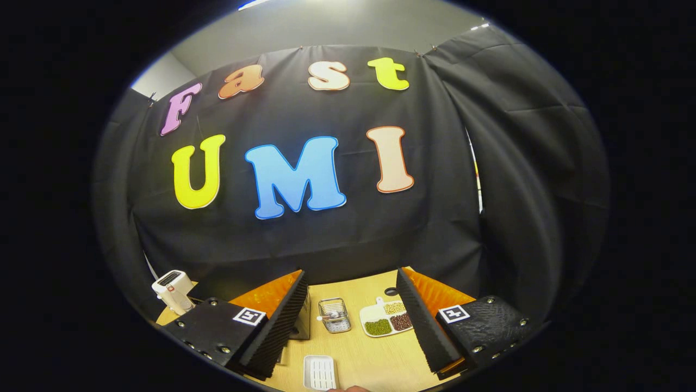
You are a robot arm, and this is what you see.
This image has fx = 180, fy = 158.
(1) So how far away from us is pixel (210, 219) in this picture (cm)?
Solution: ~52.8 cm.
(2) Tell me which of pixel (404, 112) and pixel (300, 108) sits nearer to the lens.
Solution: Pixel (300, 108).
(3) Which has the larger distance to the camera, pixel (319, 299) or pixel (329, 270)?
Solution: Pixel (329, 270).
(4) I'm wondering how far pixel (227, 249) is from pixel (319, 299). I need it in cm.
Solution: ~42.5 cm.
